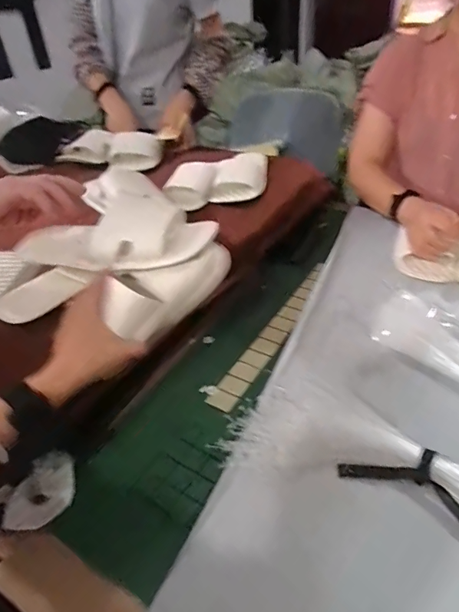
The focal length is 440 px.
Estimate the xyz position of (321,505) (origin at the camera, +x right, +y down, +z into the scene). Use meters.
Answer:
(0.105, 0.227, 0.496)

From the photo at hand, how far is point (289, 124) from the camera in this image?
5.353 feet

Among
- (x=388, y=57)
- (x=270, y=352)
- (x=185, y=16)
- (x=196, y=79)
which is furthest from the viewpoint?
(x=196, y=79)

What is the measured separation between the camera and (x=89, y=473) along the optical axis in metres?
0.533

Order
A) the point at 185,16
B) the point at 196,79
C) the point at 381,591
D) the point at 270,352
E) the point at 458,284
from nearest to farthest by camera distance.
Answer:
the point at 381,591 < the point at 270,352 < the point at 458,284 < the point at 185,16 < the point at 196,79

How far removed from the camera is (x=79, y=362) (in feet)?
1.452

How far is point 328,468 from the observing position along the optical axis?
0.512 metres

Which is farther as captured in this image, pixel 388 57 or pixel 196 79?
pixel 196 79

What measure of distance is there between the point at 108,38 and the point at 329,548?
1182 mm

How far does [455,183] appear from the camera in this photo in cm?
96.6

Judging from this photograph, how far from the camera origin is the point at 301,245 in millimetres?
889

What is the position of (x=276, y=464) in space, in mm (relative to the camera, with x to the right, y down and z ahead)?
(57, 190, 521)

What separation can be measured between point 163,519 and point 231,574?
0.310 ft

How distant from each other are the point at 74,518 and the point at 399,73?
40.31 inches

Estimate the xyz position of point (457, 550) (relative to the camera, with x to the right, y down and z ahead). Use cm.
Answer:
(23.8, 25.5, 45.4)

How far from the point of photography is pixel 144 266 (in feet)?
1.734

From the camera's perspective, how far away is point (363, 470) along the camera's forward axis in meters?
0.505

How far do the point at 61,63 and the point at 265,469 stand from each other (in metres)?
2.230

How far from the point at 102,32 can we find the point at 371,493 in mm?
1157

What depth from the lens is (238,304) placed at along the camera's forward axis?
769 millimetres

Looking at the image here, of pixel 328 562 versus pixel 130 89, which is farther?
pixel 130 89

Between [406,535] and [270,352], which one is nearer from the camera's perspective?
[406,535]

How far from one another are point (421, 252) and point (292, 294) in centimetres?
25.7
